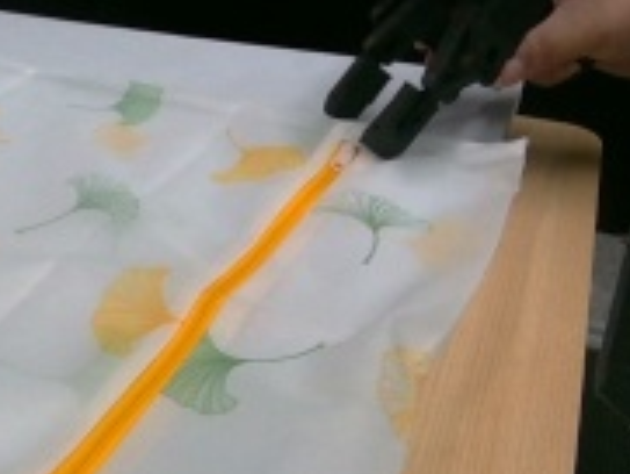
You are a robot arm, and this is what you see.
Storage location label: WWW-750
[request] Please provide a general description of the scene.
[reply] A pale fabric item with a green and yellow leaf print and an orange zipper lies on a light surface with a wooden edge. A hand at the upper right holds a black two-fingered device close to the end of the zipper. The surroundings beyond the table are mostly dark.
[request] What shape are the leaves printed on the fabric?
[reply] Fan-shaped, with thin stems
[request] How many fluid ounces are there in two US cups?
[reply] There are 16 US fluid ounces in two US cups.
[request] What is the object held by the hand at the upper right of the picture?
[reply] It is a black gripper-like device with two dark fingers.
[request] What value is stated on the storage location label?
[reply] The stated value is WWW-750.
[request] Length of the straight line joining the zipper at (123,402) and the spot at (339,426) (m)? Just the number.
[reply] 0.074
